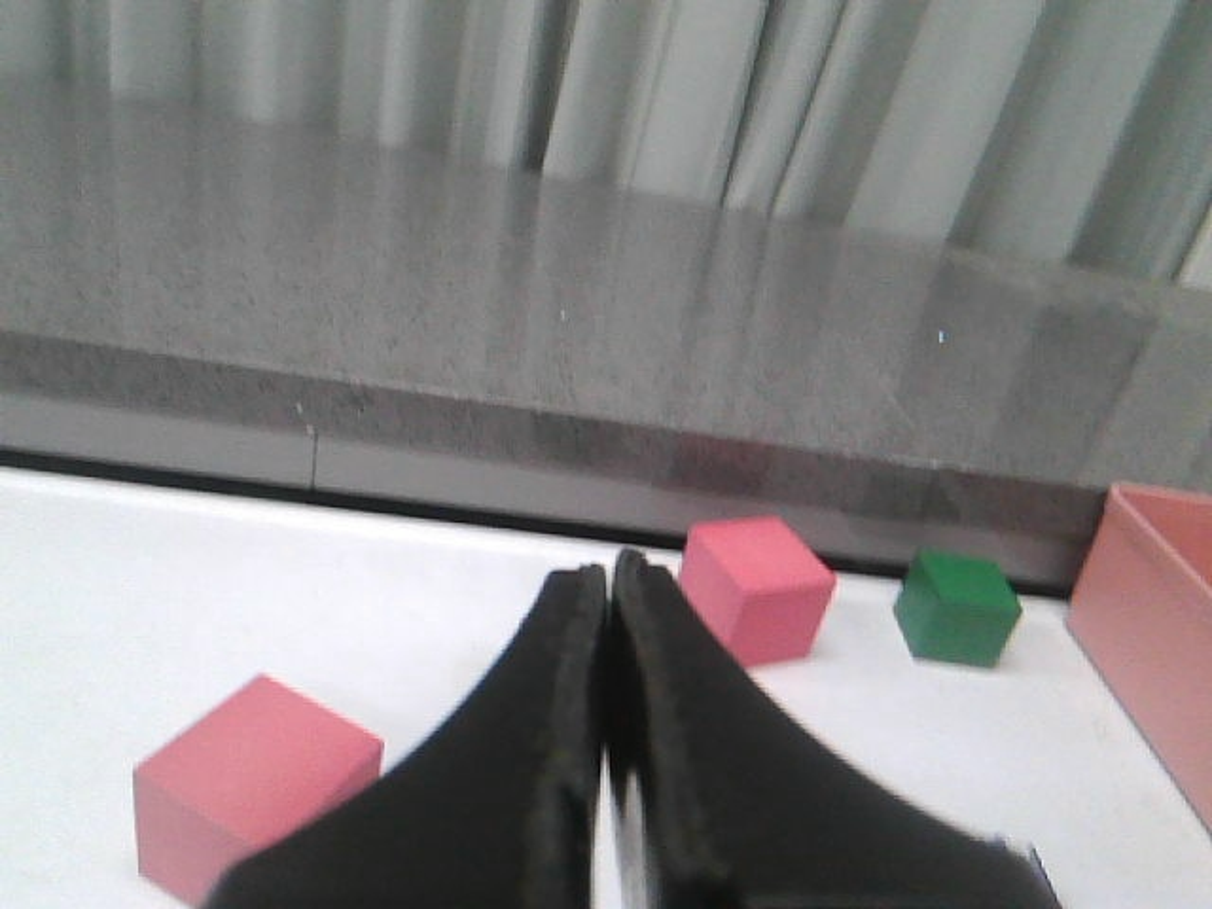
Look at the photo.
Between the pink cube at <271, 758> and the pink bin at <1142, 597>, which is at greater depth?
pink bin

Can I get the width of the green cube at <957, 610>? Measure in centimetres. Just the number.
6.7

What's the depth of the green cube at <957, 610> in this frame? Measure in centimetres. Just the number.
52.8

